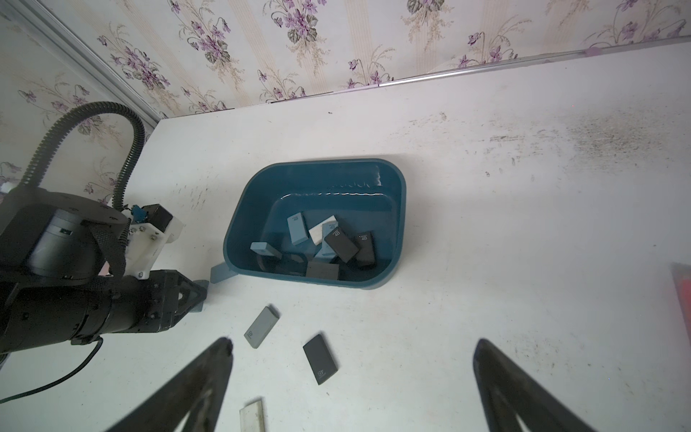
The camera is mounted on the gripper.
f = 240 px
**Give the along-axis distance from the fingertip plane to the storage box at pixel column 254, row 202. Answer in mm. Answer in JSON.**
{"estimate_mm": 288}

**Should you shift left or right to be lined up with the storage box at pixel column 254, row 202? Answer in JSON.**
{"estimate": "left"}

